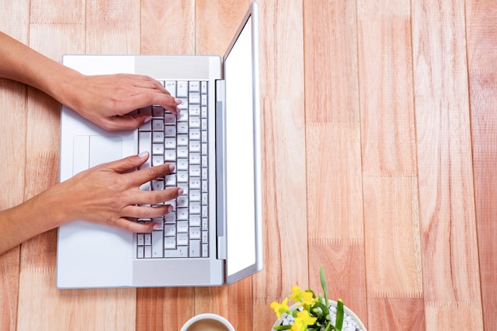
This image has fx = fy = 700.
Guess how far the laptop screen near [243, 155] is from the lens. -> 95.5 centimeters
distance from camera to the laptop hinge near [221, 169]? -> 105.3 centimeters
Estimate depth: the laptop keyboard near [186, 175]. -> 105.0 centimeters
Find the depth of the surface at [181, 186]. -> 104.8 centimeters
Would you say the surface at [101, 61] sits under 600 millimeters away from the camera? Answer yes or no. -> no
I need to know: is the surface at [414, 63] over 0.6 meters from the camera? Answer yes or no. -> yes
